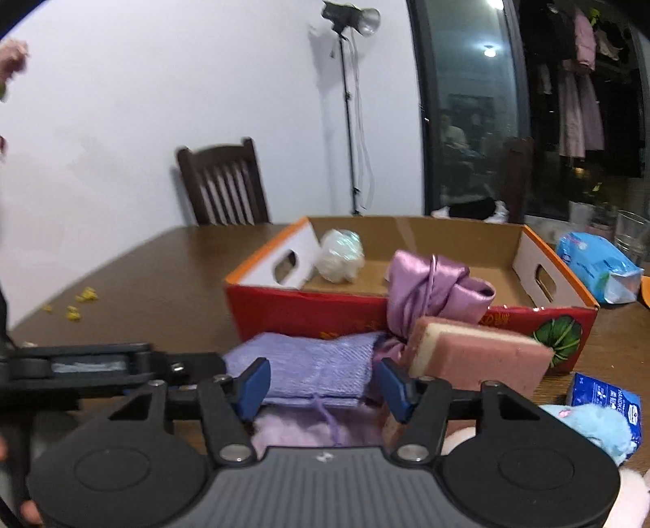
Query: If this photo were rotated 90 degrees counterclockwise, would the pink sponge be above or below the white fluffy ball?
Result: Above.
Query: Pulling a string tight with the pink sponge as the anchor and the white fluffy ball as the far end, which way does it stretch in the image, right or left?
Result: Left.
